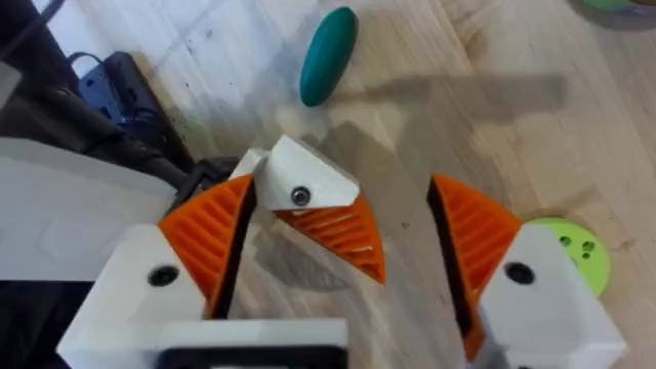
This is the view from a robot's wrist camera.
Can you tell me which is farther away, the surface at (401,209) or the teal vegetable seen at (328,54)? The surface at (401,209).
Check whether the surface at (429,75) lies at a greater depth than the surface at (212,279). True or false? True.
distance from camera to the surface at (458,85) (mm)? 333 mm.
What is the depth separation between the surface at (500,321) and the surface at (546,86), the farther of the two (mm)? 219 mm.
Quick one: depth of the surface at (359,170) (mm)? 367 mm.
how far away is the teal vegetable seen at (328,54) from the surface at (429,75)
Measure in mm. 93 mm.
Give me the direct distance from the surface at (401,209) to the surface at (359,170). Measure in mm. 56 mm.
